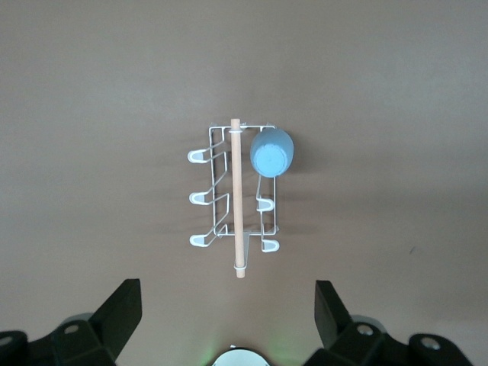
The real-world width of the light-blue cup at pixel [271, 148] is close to 6.8 cm.
